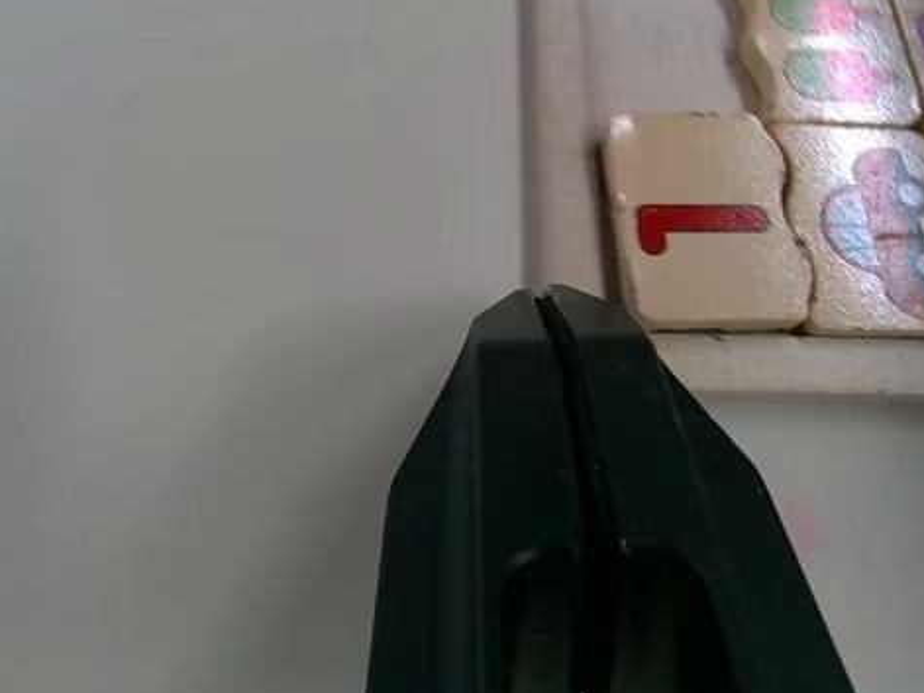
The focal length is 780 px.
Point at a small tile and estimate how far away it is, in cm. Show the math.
Location: (711, 258)
Edges: (614, 235), (781, 210)
Apparent size = sqrt((781 - 614)**2 + (235 - 210)**2) = 169 px
True size ~ 2.7 cm
Depth = focal length * true size / apparent size = 780 * 2.7 / 169 = 12.5 cm
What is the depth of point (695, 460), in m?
0.067
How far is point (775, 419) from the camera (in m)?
0.110
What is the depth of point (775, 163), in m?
0.124
